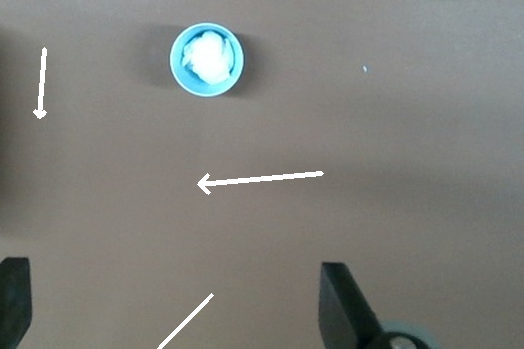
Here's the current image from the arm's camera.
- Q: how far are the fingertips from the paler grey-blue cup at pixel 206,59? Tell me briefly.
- The gap is 40.8 cm.
